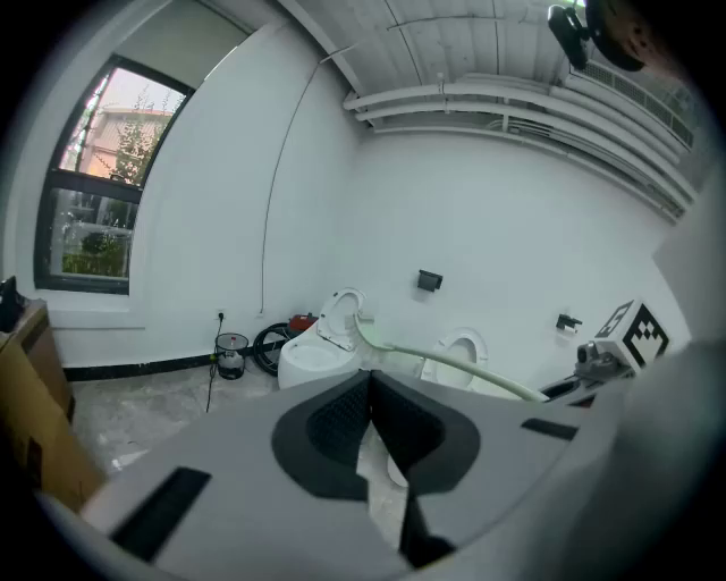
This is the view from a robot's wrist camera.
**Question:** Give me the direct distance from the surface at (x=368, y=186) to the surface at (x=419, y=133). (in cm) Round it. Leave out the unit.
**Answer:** 81

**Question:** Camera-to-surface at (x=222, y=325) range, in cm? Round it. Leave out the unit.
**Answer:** 103

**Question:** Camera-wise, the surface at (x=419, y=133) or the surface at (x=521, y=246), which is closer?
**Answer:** surface at (x=521, y=246)

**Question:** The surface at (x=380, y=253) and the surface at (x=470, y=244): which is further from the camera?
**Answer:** surface at (x=380, y=253)

